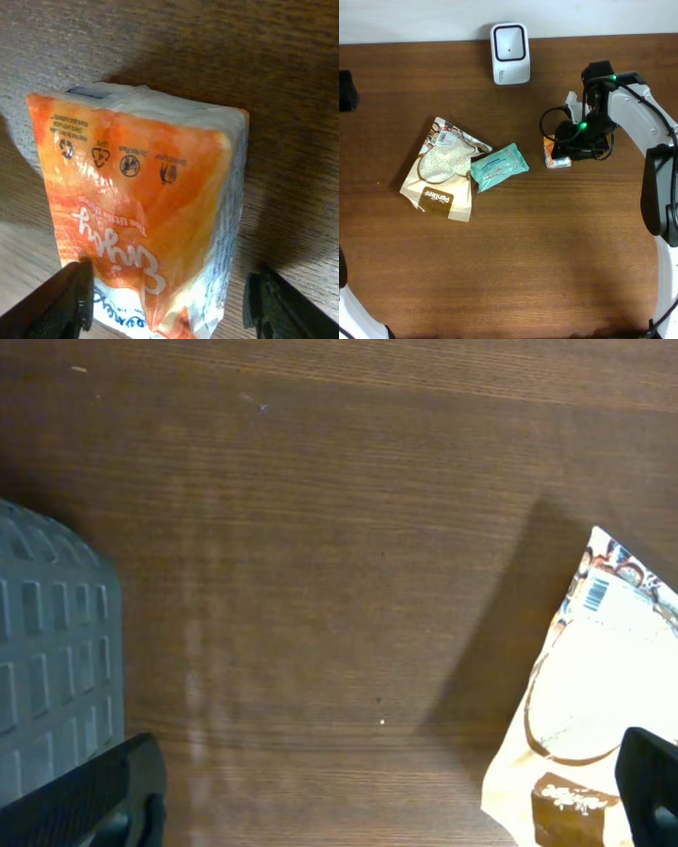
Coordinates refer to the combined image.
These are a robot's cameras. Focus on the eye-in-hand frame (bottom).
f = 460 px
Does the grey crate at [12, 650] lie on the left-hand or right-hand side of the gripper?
left

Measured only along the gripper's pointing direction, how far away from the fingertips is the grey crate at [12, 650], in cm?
9.6

